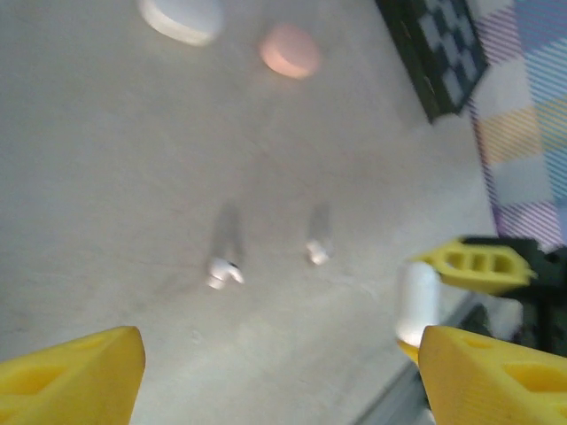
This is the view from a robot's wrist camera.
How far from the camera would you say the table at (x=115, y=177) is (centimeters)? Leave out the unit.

22.9

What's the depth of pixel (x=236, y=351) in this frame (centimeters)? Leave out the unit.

27.3

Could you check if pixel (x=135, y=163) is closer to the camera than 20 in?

yes

